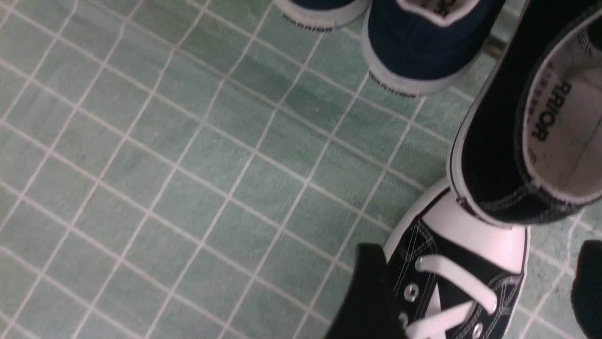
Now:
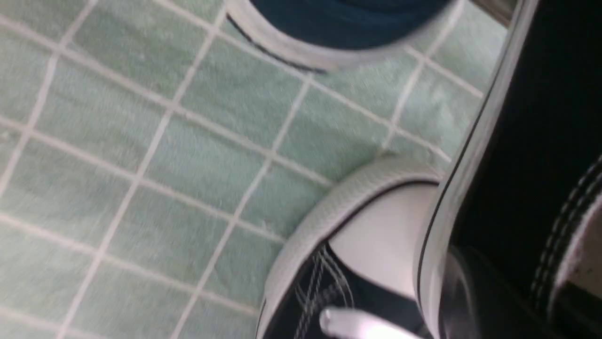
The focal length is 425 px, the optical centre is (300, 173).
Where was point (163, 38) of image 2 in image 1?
[328, 100]
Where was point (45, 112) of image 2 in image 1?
[266, 139]
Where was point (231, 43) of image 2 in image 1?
[365, 102]
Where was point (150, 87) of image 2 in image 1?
[319, 126]
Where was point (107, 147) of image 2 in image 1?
[294, 158]
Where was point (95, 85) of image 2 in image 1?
[291, 125]
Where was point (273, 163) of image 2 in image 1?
[387, 173]
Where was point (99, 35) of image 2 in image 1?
[296, 99]
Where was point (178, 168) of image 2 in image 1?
[331, 172]
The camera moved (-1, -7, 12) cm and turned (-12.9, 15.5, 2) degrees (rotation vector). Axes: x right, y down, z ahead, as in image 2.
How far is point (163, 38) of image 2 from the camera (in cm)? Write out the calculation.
In image 1: (328, 100)
Lens distortion: small
Corrected for the turn = (328, 100) rotated by (12.9, -15.5, -2) degrees = (205, -7)
Parallax in y = -7 − 38 = -45 px
Pixels from centre = -7 − 173 = -180 px
Depth = (focal length × move down − pixels from centre × move ahead) / parallax = (425 × (-7) − (-180) × 12) / (-45) = (-2975 − (-2160)) / (-45) = -815 / (-45) = 18.1 cm
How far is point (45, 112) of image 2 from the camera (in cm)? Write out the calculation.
In image 1: (266, 139)
Lens distortion: small
Corrected for the turn = (266, 139) rotated by (12.9, -15.5, -2) degrees = (136, 37)
Parallax in x = 136 − 45 = 91 px
Pixels from centre = 136 − 300 = -164 px
Depth = (focal length × move right − pixels from centre × move ahead) / parallax = (425 × (-1) − (-164) × 12) / 91 = (-425 − (-1968)) / 91 = 1543 / 91 = 17.0 cm
